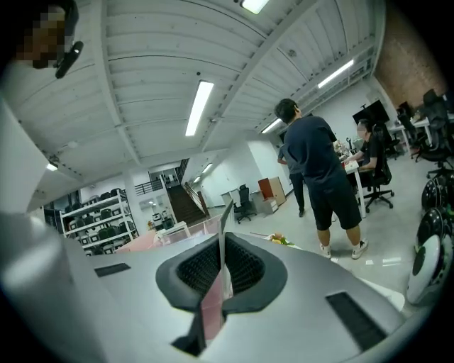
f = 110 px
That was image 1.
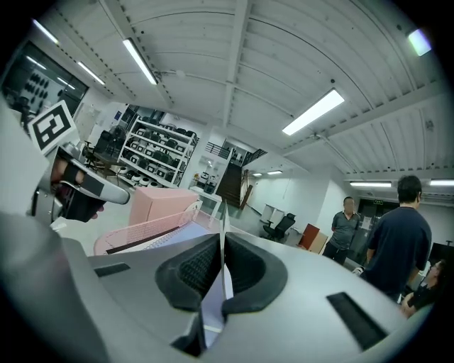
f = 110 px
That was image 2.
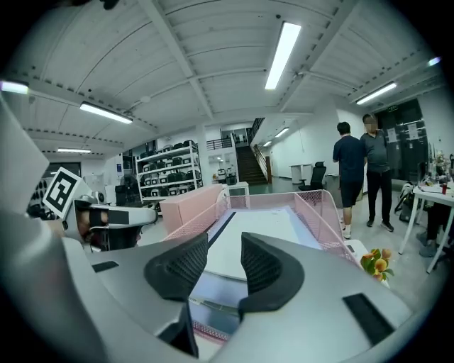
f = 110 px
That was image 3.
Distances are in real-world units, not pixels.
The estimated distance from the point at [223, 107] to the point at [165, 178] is 9 ft.
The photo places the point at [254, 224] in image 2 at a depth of 12 ft.
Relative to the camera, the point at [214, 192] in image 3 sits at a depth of 1 ft.
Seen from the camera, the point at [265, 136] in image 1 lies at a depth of 13 ft.
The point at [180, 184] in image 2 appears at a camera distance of 10 ft.
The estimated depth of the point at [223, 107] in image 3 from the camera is 9 ft.
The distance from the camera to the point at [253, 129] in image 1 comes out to 13 ft.
